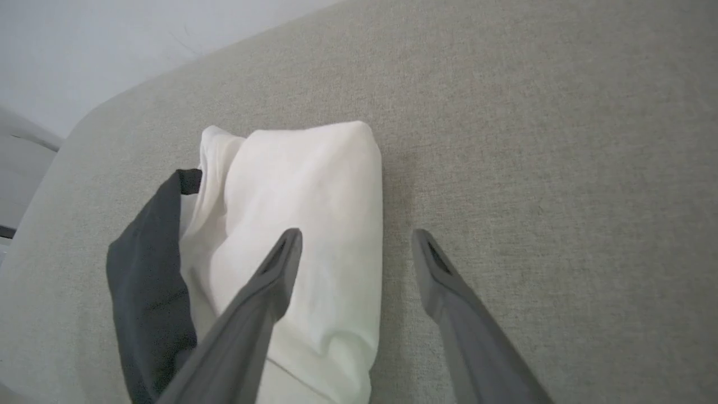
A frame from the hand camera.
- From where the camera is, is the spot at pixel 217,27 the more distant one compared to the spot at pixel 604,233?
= yep
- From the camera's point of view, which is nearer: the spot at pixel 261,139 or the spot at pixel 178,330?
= spot at pixel 178,330
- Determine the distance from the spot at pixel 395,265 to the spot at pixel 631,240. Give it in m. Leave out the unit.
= 0.120
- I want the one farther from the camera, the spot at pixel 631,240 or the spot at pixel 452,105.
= spot at pixel 452,105
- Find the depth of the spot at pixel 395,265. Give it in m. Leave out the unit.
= 0.166
